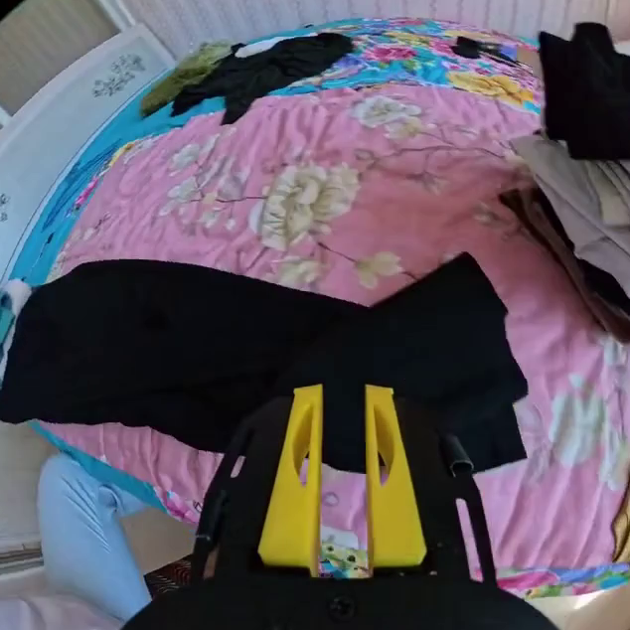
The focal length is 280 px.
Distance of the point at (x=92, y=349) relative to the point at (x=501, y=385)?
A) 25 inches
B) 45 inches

A

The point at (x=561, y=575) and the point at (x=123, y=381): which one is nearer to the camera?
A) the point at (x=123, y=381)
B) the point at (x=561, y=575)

B

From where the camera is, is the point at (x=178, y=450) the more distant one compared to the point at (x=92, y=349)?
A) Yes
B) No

B

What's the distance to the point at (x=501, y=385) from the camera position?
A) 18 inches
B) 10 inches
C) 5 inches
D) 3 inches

B

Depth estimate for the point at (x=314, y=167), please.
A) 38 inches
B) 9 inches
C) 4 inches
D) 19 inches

D

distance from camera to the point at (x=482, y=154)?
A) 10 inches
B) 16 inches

B

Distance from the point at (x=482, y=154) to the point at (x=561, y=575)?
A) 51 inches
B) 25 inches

B

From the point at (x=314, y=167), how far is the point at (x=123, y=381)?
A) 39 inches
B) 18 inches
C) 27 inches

B

